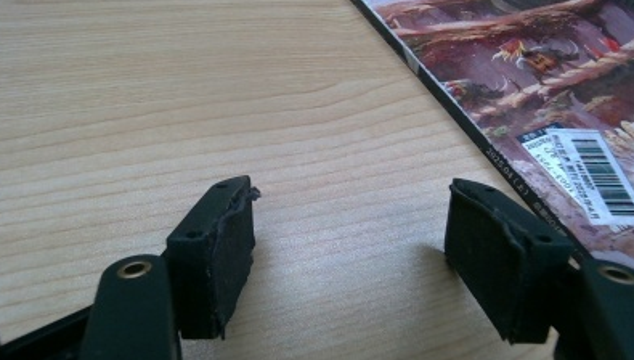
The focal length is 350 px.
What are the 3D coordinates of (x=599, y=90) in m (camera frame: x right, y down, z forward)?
(0.120, -0.038, 0.147)

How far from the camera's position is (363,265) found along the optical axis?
0.105 m

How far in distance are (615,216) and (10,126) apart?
218mm

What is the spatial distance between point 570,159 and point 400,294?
0.268 ft

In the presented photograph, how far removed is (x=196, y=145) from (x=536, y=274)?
0.113 meters

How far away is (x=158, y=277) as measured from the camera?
0.062 metres

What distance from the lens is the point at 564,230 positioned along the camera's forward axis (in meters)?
0.109

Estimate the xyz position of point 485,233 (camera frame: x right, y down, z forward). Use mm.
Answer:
(37, 12, 77)

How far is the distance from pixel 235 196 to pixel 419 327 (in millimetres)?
61

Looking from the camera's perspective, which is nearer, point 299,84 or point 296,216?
point 296,216

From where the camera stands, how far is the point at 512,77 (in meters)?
0.150

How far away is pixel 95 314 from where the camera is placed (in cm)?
5.4

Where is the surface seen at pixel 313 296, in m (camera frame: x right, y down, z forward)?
(-0.001, 0.033, 0.099)

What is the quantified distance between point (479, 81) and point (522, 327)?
11.1cm

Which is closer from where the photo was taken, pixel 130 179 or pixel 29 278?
pixel 29 278

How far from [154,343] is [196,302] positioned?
19mm

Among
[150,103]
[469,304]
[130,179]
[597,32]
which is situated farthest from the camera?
[597,32]

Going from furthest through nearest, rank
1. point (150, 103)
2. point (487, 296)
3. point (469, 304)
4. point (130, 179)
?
1. point (150, 103)
2. point (130, 179)
3. point (469, 304)
4. point (487, 296)

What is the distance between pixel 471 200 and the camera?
83 mm

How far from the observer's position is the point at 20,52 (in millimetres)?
160

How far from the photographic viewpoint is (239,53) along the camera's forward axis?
164 millimetres

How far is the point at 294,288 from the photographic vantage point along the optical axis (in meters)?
0.100

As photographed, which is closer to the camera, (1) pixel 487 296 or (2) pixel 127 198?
(1) pixel 487 296
